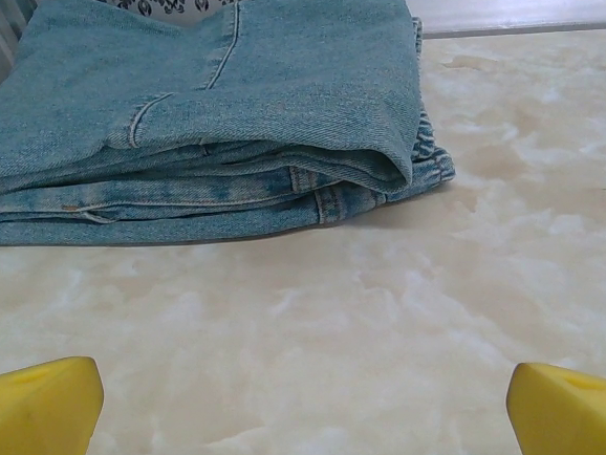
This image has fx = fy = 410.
- How much depth separates pixel (13, 252) from pixel (485, 12)? [meters] No need to be exact.
= 0.15
- How much depth separates pixel (505, 313) from pixel (598, 153)? [meters] No need to be exact.
= 0.07
- How much depth separates pixel (322, 374) from pixel (7, 138)? [meters] No need to be exact.
= 0.06
- Where along the depth axis is pixel (217, 112), counting from the camera? [meters] No need to be exact.
= 0.19
- Tell me the distance between pixel (7, 138) and pixel (322, 374). [meters] No need to be exact.
= 0.21
- How far apart are pixel (598, 153) and pixel (505, 313) in real space, point to point? [meters] No need to be exact.
= 0.15
